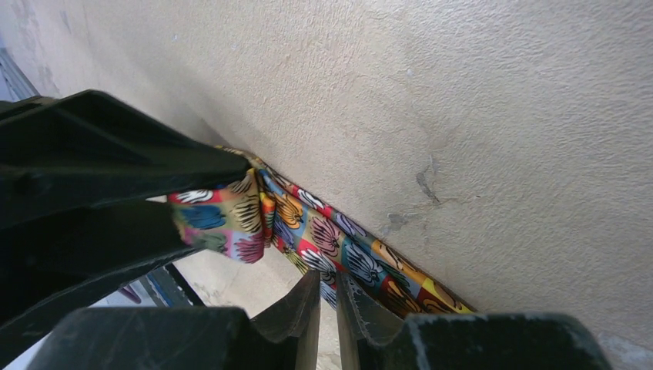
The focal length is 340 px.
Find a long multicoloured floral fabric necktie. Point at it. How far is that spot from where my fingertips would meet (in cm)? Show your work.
Where the fingertips would meet: pixel (326, 272), depth ≈ 14.6 cm
Long multicoloured floral fabric necktie: pixel (250, 215), depth ≈ 15.5 cm
Forward = object depth - fingertip depth = 15.5 - 14.6 = 0.9 cm
Right of the fingertips ≈ -3.5 cm
Down from the fingertips ≈ -2.4 cm
Straight-line distance = sqrt(forward^2 + right^2 + down^2) = sqrt(0.9^2 + (-3.5)^2 + (-2.4)^2) = 4.3 cm
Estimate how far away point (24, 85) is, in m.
0.523
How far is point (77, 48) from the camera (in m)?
0.289
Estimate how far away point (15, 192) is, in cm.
10.7
